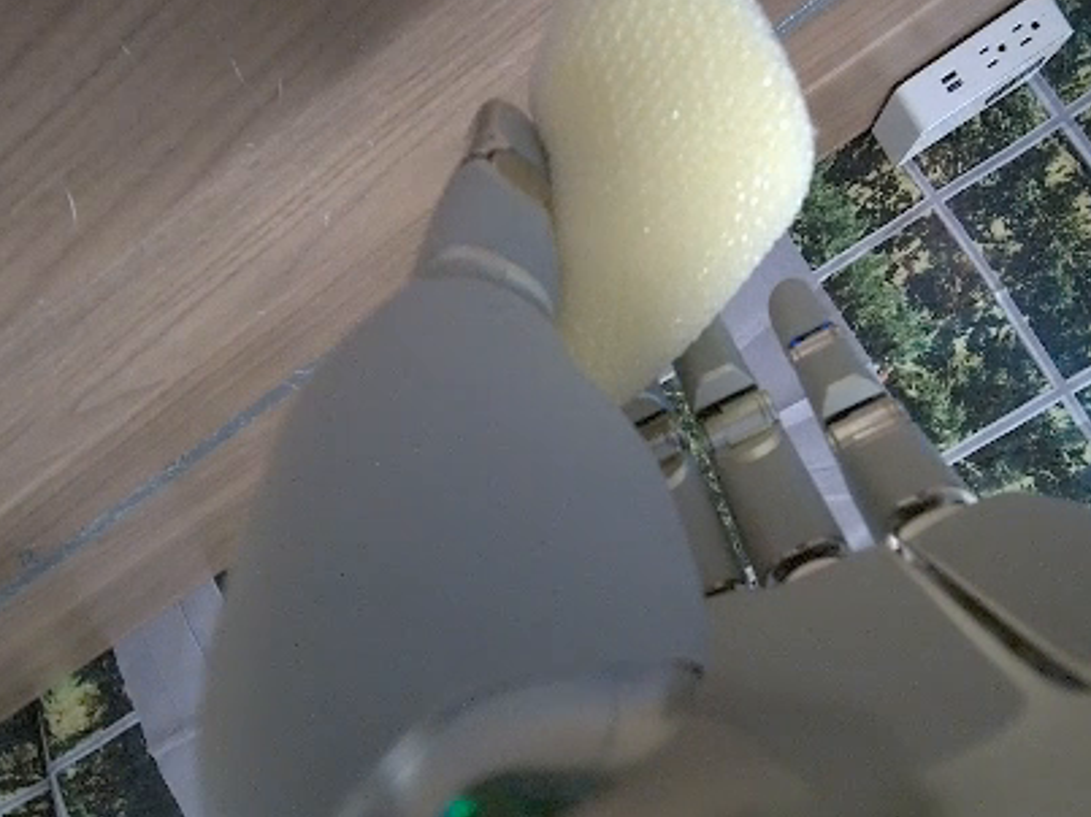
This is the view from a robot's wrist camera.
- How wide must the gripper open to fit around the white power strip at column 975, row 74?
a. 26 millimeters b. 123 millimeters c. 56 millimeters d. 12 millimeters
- c.
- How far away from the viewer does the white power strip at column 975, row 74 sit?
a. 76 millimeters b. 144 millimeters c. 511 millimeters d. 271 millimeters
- c.
